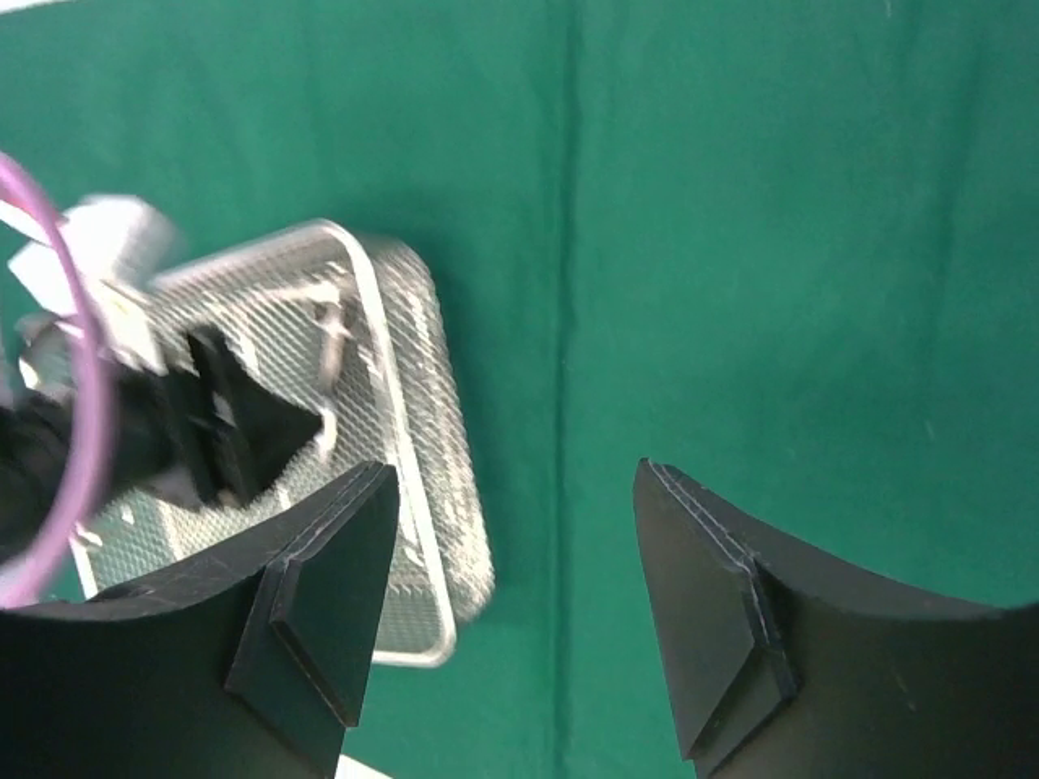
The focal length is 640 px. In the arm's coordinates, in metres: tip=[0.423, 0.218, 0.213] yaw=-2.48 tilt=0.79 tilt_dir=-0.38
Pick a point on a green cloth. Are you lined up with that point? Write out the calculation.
Green cloth: at (726, 236)
Spot straight below the gripper: (692, 352)
Offset right in the image ≈ 0.013 m
Offset up in the image ≈ 0.058 m
Image right, in the arm's axes = (cos(yaw), sin(yaw)) = (cos(-2.48), sin(-2.48)) = (-0.789, -0.614)
Image up, in the arm's axes = (-sin(yaw), cos(yaw)) = (0.614, -0.789)
Move = offset right · image right + offset up · image up = 0.013 · (-0.789, -0.614) + 0.058 · (0.614, -0.789) = (0.025, -0.054) m
Goal = tip + move = (0.423, 0.218) + (0.025, -0.054) = (0.448, 0.164) m
Length of the move = √(0.025² + (-0.054)²) = 0.060 m
Lined up (within 0.02 m)? 0.060 ≥ 0.02, so no
